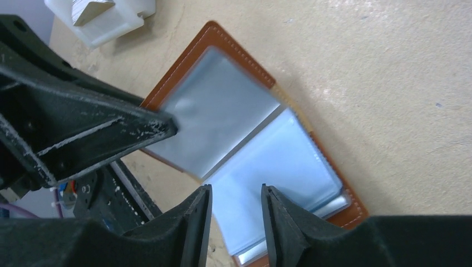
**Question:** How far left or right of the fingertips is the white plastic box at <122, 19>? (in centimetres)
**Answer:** left 12.9 centimetres

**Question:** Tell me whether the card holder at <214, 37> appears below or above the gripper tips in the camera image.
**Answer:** above

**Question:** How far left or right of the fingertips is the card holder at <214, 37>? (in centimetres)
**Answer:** left 1.4 centimetres

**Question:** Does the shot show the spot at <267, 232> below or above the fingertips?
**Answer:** below

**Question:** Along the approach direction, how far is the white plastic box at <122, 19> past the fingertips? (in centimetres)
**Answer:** 19.6 centimetres

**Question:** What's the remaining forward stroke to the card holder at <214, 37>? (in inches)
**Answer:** 2.3 inches

